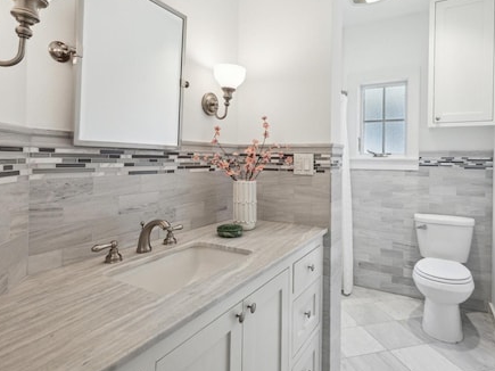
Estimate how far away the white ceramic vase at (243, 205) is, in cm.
153.3
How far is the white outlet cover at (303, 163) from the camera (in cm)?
168.0
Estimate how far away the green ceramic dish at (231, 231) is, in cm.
141.4
